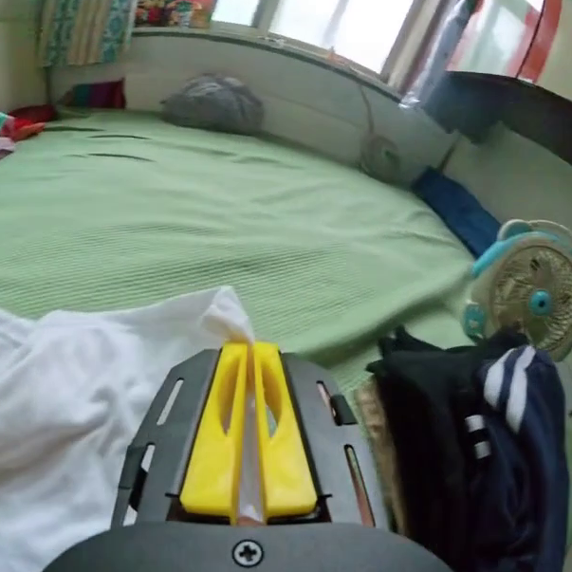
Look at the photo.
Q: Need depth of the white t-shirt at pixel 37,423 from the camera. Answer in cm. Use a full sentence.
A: The z-distance from the camera to the white t-shirt at pixel 37,423 is 11.1 cm.
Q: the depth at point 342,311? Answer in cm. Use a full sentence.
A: The depth of point 342,311 is 32.3 cm.
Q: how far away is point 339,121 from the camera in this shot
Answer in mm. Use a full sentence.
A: The depth of point 339,121 is 1094 mm.
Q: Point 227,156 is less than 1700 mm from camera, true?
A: Yes
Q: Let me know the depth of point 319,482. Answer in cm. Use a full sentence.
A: The depth of point 319,482 is 5.5 cm.
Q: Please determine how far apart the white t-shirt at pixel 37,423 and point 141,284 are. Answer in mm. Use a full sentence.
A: The real-world distance between the white t-shirt at pixel 37,423 and point 141,284 is approximately 171 mm.
